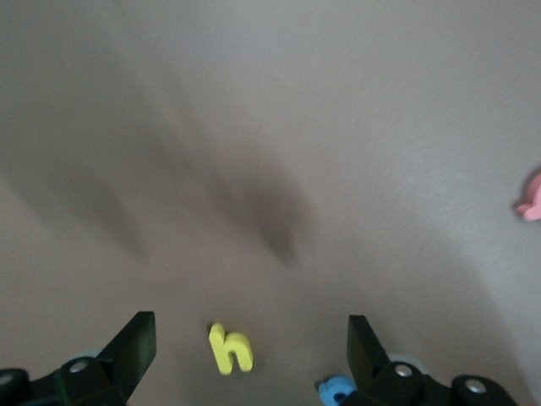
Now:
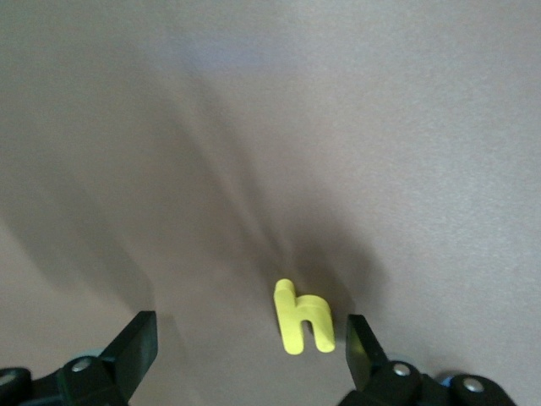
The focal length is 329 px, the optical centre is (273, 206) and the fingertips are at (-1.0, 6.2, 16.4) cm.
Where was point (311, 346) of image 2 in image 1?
[237, 369]
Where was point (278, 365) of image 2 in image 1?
[215, 383]
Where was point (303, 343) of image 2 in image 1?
[231, 367]
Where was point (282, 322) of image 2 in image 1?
[216, 353]
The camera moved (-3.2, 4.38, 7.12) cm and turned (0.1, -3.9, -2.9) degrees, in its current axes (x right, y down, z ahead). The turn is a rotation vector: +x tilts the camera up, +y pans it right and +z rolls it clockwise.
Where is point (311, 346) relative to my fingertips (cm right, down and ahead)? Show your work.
In image 1: (237, 369)
Lens distortion: small
With the camera's turn undone = (237, 369) rotated by (-0.1, 3.9, 2.9) degrees = (251, 367)
Parallax in x = 251 − 311 = -60 px
Pixels from centre = 251 − 273 = -22 px
Depth = (focal length × move right − pixels from centre × move ahead) / parallax = (329 × (-3.2) − (-22) × 7.12) / (-60) = (-1052.8 − (-156.64)) / (-60) = -896.16 / (-60) = 14.9 cm
Right of the camera = (x − centre x) × depth / focal length = (311 − 273) × 14.9 / 329 = 1.7 cm
Down from the camera = (y − centre y) × depth / focal length = (346 − 206) × 14.9 / 329 = 6.3 cm
From the fingertips = (right, down, depth) − fingertips = (1.7, 6.3, 14.9) − (-1.0, 6.2, 16.4) = (2.7, 0.1, -1.5) cm
Between the fingers? maybe
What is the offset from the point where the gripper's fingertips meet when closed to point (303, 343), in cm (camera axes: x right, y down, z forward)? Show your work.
In image 1: (231, 367)
Lens distortion: small
With the camera's turn undone = (231, 367) rotated by (-0.1, 3.9, 2.9) degrees = (246, 365)
Parallax in x = 246 − 303 = -57 px
Pixels from centre = 246 − 273 = -27 px
Depth = (focal length × move right − pixels from centre × move ahead) / parallax = (329 × (-3.2) − (-27) × 7.12) / (-57) = (-1052.8 − (-192.24)) / (-57) = -860.56 / (-57) = 15.1 cm
Right of the camera = (x − centre x) × depth / focal length = (303 − 273) × 15.1 / 329 = 1.4 cm
Down from the camera = (y − centre y) × depth / focal length = (343 − 206) × 15.1 / 329 = 6.3 cm
From the fingertips = (right, down, depth) − fingertips = (1.4, 6.3, 15.1) − (-1.0, 6.2, 16.4) = (2.4, 0.1, -1.3) cm
Between the fingers? maybe
